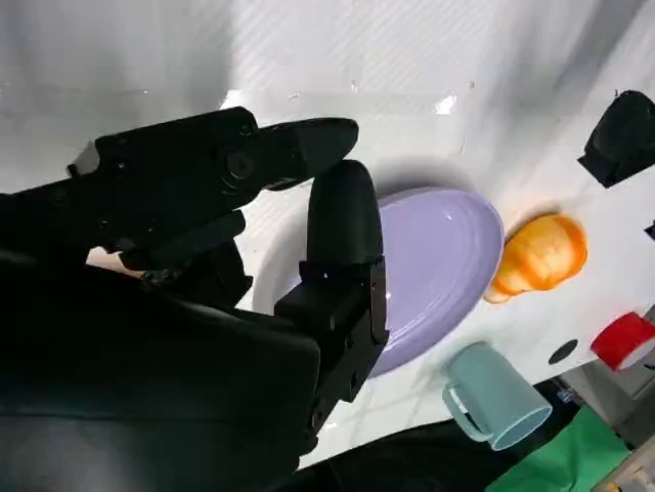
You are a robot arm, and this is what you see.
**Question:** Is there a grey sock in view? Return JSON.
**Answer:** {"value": false}

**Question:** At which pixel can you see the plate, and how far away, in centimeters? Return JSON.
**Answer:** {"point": [439, 256], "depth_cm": 32.5}

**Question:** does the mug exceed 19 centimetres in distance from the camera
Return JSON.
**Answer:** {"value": true}

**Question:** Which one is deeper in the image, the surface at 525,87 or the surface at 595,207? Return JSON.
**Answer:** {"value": "surface at 595,207"}

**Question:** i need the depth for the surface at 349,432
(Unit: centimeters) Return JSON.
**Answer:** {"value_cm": 47.2}

